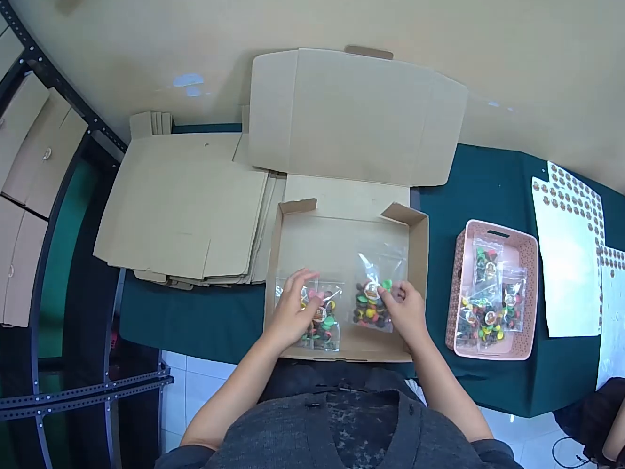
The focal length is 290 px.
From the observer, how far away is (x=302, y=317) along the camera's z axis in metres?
0.437

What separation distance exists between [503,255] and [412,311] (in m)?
0.389

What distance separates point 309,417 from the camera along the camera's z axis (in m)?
0.260

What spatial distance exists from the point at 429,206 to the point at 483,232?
0.160 metres

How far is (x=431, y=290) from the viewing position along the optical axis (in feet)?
2.146

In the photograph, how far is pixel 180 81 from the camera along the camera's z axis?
640 millimetres

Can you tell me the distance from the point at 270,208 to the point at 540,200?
30.50 inches

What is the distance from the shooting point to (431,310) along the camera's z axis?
25.46 inches

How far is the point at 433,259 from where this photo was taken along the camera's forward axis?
67.1 cm

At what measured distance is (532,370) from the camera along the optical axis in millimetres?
511

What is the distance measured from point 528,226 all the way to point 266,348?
29.23 inches

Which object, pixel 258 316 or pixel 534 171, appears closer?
pixel 258 316

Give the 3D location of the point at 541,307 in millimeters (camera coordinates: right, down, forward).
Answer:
(575, 178, 542)

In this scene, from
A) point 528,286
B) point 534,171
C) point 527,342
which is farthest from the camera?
point 534,171

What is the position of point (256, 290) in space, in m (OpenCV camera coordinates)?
(-0.130, 0.128, 0.652)

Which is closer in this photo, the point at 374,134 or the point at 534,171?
the point at 374,134

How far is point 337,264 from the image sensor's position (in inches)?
25.01

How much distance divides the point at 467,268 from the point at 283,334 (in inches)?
19.08

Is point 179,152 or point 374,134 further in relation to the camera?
point 179,152

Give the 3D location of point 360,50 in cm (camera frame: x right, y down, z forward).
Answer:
(9.0, -39.2, 51.7)

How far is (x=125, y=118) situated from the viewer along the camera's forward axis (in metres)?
0.721

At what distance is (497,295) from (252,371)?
58.5 centimetres

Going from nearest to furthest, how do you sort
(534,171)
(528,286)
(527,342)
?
(527,342) < (528,286) < (534,171)
